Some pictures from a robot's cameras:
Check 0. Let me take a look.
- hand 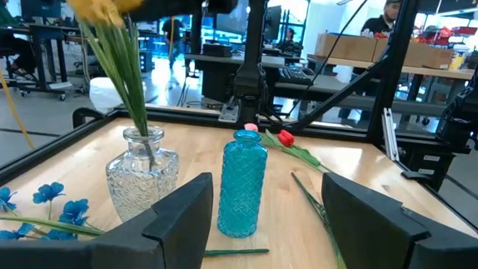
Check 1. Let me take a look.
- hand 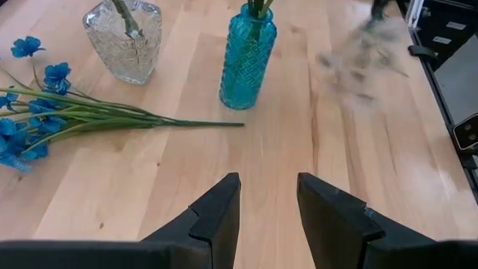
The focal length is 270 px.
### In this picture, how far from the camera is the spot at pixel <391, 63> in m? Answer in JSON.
{"result_m": 0.510}

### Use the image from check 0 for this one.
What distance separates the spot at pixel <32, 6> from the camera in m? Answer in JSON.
{"result_m": 3.741}

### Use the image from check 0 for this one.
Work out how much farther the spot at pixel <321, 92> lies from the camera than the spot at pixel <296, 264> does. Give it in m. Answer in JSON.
{"result_m": 0.939}

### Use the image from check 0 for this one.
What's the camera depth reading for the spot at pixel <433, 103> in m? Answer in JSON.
{"result_m": 2.522}

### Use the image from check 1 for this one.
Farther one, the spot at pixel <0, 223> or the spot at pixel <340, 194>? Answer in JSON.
{"result": "spot at pixel <0, 223>"}

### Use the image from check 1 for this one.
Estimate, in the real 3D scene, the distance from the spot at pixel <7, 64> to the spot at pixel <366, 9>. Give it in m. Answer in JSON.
{"result_m": 0.677}

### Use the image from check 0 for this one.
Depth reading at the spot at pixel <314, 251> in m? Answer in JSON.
{"result_m": 0.335}

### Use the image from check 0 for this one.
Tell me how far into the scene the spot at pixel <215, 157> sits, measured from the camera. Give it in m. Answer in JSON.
{"result_m": 0.578}

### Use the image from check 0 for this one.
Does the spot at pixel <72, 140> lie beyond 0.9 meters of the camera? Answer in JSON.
{"result": false}

